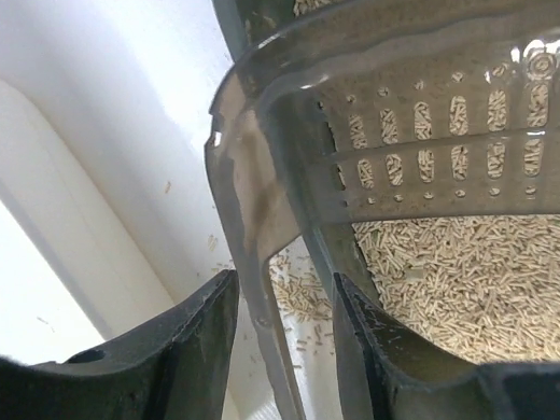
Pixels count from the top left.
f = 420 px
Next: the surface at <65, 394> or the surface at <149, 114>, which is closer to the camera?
The surface at <65, 394>

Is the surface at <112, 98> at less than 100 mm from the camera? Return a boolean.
False

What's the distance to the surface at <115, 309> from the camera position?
212 mm

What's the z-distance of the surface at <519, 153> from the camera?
159 mm

